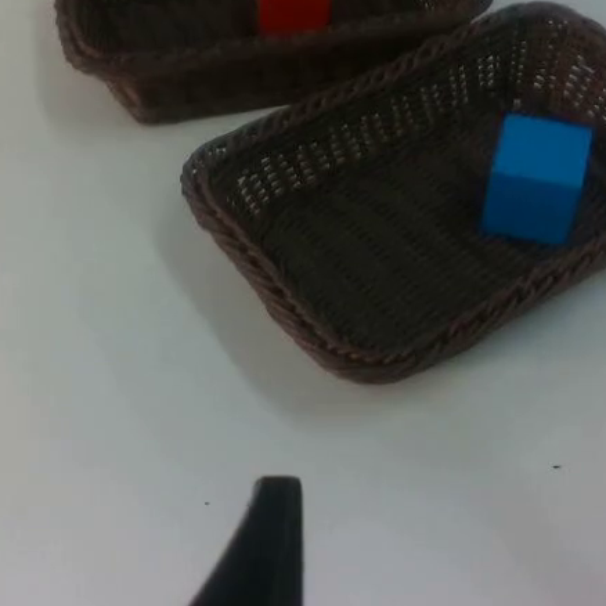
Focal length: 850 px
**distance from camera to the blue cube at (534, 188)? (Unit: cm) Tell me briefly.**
The blue cube at (534, 188) sits 47.6 cm from the camera.

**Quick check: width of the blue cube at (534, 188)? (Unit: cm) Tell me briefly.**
The blue cube at (534, 188) is approximately 4.8 cm in width.

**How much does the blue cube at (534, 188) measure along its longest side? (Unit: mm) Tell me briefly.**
The longest visible dimension of the blue cube at (534, 188) is 69 mm.

